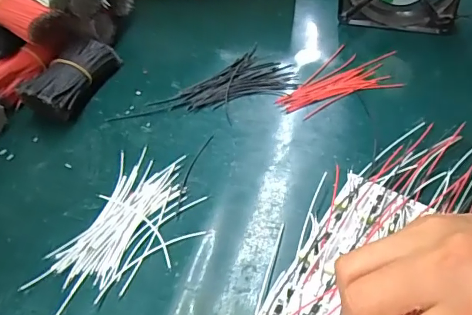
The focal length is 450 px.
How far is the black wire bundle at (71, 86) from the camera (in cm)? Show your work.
Opposite edges: (36, 114), (106, 44)
Actual size ≈ 8.8 cm
Size in pixels = √((106 − 36)² + (114 − 44)²) = 99 px
Distance = focal length × actual size / size in pixels = 450 × 8.8 / 99 = 40.0 cm
